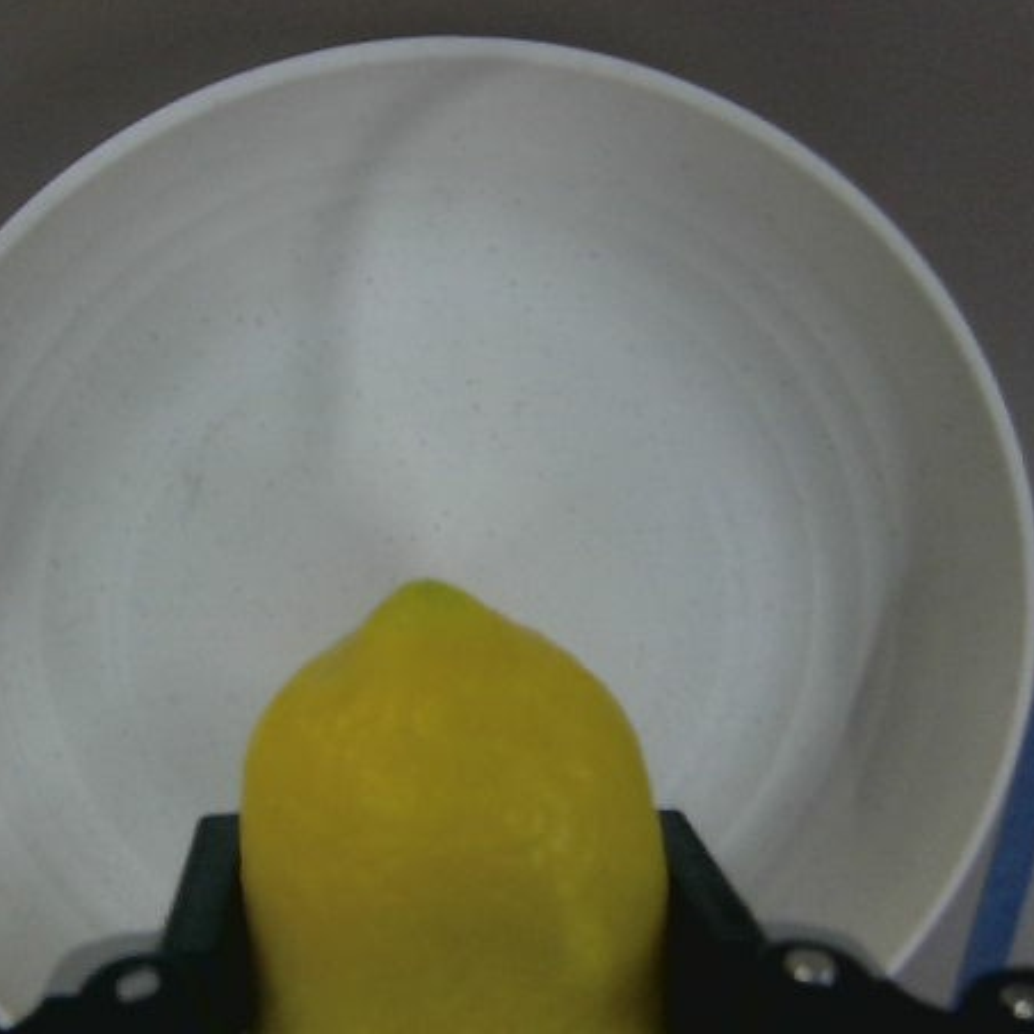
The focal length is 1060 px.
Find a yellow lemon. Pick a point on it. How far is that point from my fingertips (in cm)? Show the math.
Where the fingertips would meet: pixel (438, 868), depth ≈ 16.0 cm
Yellow lemon: pixel (455, 868), depth ≈ 12.4 cm
Forward = object depth - fingertip depth = 12.4 - 16.0 = -3.6 cm
Right of the fingertips ≈ -0.1 cm
Down from the fingertips ≈ -1.3 cm
Total distance = √(forward² + right² + down²) = √((-3.6)² + (-0.1)² + (-1.3)²) = 3.8 cm
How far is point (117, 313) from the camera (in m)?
0.178
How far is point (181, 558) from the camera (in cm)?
19.3
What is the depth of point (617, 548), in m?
0.196
